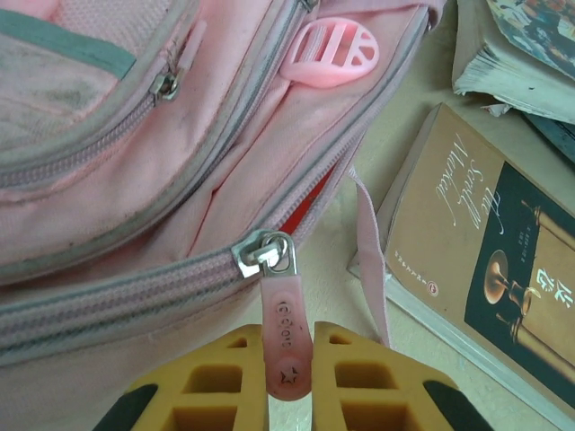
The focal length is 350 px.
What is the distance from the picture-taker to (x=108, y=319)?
0.340ft

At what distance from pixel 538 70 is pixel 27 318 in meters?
0.29

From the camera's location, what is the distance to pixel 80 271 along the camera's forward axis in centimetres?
13.4

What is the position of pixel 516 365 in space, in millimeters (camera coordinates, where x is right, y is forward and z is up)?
(131, 195, -86)

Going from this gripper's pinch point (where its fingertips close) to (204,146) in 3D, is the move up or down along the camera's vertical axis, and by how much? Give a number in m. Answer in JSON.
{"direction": "up", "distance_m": 0.060}

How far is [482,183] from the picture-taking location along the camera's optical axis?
0.767ft

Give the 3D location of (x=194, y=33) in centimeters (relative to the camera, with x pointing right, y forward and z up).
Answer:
(-3.6, 13.9, 7.2)

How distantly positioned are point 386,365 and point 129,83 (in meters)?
0.12

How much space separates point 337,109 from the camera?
14.5 cm

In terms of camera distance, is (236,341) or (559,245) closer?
(236,341)

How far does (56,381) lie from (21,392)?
0.01 m

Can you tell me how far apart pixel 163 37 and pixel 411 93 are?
0.626ft

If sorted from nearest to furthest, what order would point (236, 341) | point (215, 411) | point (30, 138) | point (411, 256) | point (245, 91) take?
point (215, 411)
point (236, 341)
point (30, 138)
point (245, 91)
point (411, 256)

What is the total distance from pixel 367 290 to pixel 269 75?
11.9cm

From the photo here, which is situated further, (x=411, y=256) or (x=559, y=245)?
(x=559, y=245)

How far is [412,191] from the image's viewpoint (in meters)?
0.20

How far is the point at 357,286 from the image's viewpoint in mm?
197

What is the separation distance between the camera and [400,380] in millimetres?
65

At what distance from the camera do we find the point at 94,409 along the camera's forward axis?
0.460ft

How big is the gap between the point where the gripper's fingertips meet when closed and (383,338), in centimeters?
11.5

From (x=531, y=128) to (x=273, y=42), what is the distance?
26.7cm

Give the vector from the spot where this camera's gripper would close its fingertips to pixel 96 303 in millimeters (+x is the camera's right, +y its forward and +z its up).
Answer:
(-56, 9, 8)

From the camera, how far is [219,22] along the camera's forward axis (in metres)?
0.14

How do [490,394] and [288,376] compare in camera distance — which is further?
[490,394]

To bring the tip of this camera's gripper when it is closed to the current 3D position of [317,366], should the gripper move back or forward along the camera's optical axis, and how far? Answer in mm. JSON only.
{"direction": "back", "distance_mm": 23}

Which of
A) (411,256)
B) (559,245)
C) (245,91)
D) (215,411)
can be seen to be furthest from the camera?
(559,245)

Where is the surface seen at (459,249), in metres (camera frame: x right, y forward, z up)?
(0.103, 0.205, -0.021)
